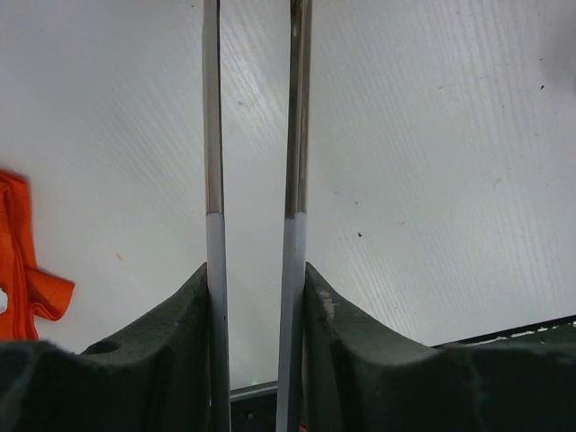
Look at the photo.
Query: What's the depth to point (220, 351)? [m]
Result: 0.119 meters
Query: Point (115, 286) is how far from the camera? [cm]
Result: 33.0 centimeters
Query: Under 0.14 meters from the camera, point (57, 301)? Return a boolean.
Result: false
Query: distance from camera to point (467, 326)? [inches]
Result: 13.3 inches
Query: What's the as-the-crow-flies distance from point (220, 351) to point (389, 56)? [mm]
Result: 178 millimeters
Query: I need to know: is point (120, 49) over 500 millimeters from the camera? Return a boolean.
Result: false
